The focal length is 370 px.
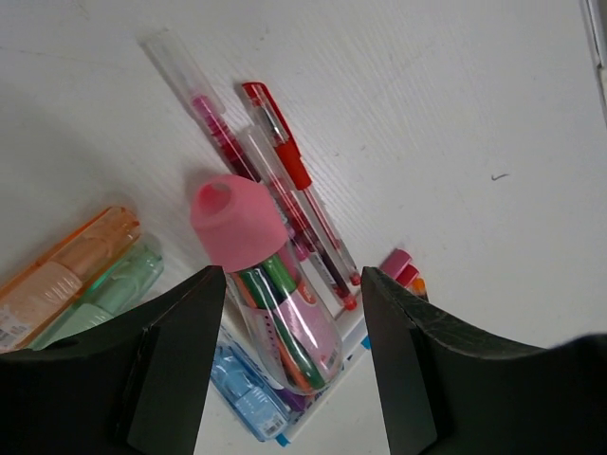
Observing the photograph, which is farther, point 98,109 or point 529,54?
point 529,54

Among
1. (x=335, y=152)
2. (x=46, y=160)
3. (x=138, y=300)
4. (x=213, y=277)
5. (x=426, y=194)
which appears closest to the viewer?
(x=213, y=277)

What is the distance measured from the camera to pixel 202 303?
118mm

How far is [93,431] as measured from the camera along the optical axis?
0.207 feet

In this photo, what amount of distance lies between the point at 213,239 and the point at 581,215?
0.404 meters

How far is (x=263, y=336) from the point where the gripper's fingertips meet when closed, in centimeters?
6.8

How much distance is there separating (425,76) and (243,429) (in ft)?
0.890

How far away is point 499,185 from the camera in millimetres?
314

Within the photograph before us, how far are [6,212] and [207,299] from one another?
0.359 feet

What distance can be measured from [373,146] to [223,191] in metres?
0.113

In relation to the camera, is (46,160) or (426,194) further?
(426,194)

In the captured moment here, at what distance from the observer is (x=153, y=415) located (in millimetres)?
81

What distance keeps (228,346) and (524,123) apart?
11.60 inches

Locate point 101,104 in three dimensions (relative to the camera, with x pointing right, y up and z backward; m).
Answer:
(-0.093, 0.058, -0.167)

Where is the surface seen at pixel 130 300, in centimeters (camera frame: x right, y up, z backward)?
(-8.9, -3.4, -18.7)

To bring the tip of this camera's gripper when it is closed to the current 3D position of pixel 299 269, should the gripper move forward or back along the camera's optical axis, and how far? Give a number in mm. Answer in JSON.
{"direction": "forward", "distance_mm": 50}

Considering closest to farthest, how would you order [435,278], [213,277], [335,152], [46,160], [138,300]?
[213,277] < [46,160] < [138,300] < [335,152] < [435,278]

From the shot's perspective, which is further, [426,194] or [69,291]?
[426,194]

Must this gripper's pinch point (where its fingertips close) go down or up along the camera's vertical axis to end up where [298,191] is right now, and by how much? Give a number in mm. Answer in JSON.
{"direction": "up", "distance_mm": 41}

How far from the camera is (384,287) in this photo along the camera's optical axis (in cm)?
11.5

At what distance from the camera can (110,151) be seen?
6.82 inches

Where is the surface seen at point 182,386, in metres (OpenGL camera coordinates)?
(-0.033, -0.041, -0.099)

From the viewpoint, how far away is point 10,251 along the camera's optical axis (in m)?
0.165

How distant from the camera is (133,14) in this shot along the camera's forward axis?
163 millimetres

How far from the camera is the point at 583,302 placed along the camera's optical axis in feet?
1.477

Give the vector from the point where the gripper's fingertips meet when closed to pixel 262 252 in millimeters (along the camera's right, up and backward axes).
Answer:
(-15, 7, -29)

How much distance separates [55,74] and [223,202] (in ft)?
0.289
